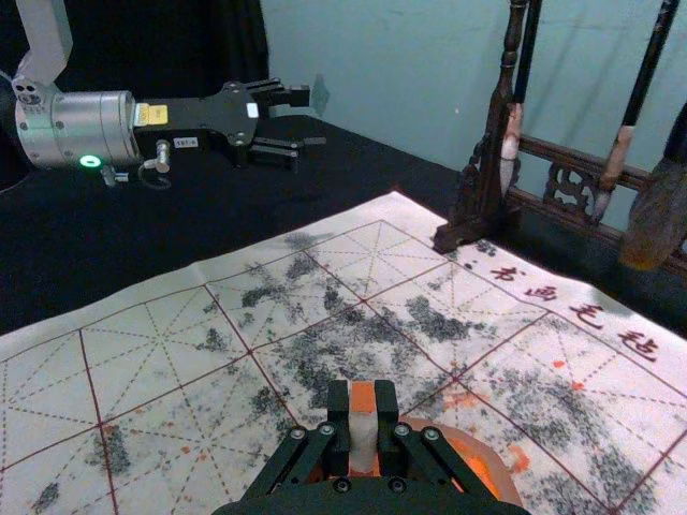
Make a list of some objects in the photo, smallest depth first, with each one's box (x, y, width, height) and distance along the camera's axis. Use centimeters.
- calligraphy brush: [619, 103, 68, 167], 23.8 cm
- calligraphy brush: [591, 0, 88, 224], 26.6 cm
- white calligraphy practice cloth: [0, 193, 687, 322], 26.9 cm
- calligraphy brush: [500, 0, 42, 196], 32.7 cm
- dark wooden brush stand: [435, 0, 252, 278], 38.7 cm

